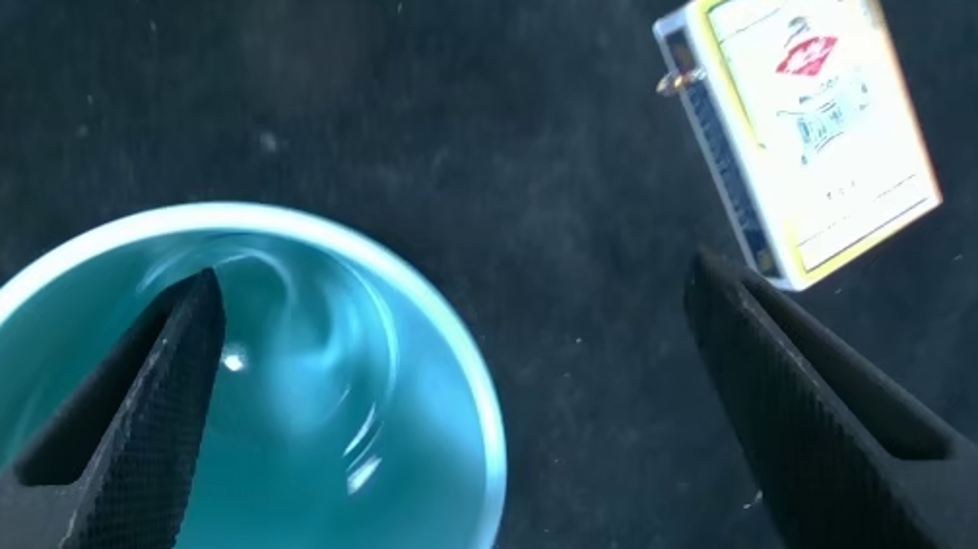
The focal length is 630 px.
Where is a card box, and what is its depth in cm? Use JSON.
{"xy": [804, 121], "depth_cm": 19.4}
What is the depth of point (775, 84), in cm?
19.1
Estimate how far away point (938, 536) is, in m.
0.07
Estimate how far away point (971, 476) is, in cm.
7.2
